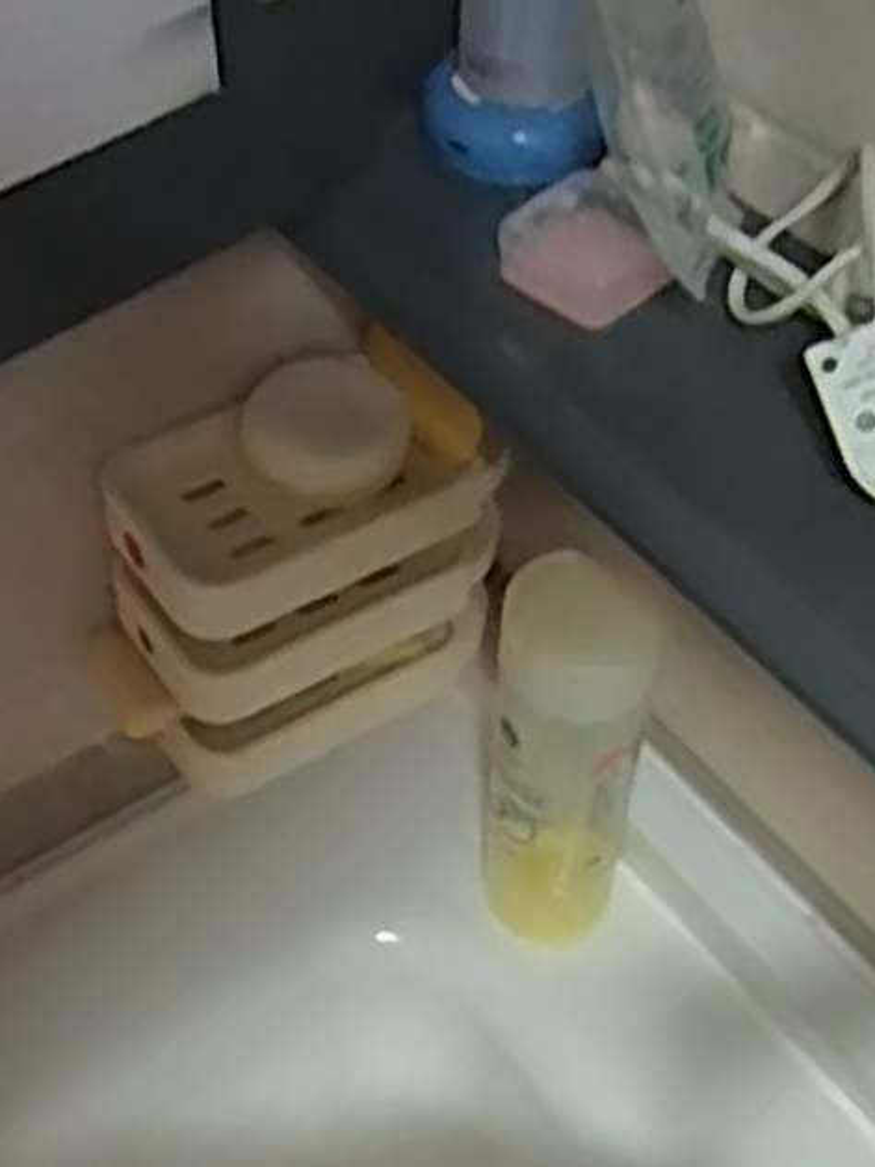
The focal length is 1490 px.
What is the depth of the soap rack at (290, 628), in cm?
61.0
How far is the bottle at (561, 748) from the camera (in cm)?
62.2
